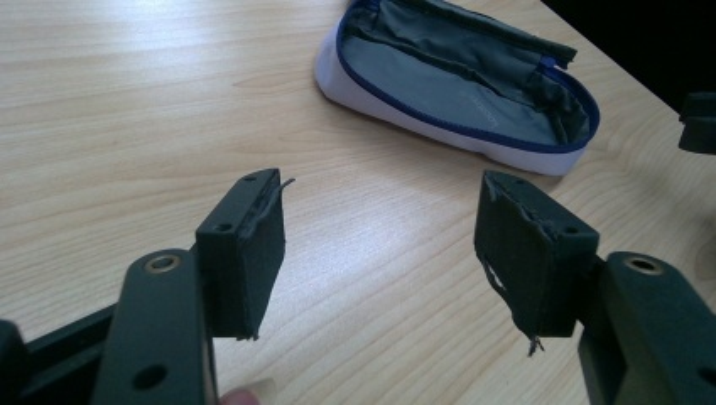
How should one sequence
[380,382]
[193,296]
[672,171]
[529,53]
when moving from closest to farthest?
[193,296] < [380,382] < [529,53] < [672,171]

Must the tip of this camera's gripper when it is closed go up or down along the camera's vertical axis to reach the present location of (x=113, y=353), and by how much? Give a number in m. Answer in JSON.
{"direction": "down", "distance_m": 0.026}

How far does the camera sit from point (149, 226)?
181mm

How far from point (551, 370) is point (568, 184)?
0.160 m

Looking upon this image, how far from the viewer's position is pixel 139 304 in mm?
62

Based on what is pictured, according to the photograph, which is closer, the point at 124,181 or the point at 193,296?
the point at 193,296

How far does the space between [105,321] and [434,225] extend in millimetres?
193

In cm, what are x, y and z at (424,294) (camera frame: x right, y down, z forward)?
(3.7, 5.1, 20.5)

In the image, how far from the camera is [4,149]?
18.2 centimetres

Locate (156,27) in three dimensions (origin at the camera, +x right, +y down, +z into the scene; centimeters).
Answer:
(-14.5, -12.6, 26.1)

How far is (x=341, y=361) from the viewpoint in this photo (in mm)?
172

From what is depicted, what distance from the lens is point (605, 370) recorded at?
6.7 centimetres

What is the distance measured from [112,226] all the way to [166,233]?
24 mm

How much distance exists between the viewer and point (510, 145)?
24.5cm

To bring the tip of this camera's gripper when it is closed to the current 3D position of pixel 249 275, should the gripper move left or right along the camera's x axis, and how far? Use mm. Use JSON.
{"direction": "left", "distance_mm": 28}

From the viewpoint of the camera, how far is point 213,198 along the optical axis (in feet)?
0.656

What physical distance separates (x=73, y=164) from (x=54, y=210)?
1.10 inches

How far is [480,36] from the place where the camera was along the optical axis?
1.062ft

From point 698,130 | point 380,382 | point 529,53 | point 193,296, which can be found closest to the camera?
point 193,296

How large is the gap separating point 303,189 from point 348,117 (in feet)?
0.249

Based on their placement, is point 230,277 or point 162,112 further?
point 162,112

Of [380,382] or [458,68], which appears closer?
[380,382]

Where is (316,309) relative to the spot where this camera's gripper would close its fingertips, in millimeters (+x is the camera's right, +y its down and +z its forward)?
(-25, 58, 75)

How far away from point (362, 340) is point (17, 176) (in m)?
0.185

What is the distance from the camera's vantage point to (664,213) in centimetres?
31.5

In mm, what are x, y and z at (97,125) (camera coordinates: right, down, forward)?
(-146, -43, 204)

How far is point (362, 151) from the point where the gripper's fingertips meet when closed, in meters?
0.148
